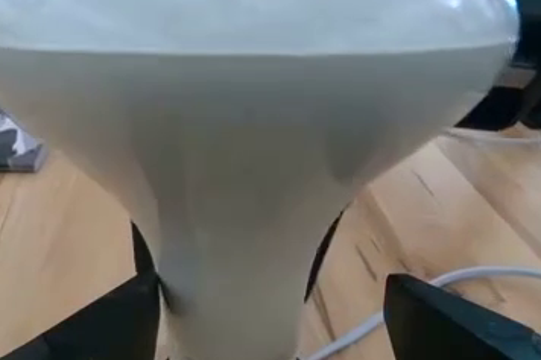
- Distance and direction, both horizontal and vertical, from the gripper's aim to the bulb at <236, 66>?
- left 10 mm and up 51 mm
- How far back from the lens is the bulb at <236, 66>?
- around 59 mm
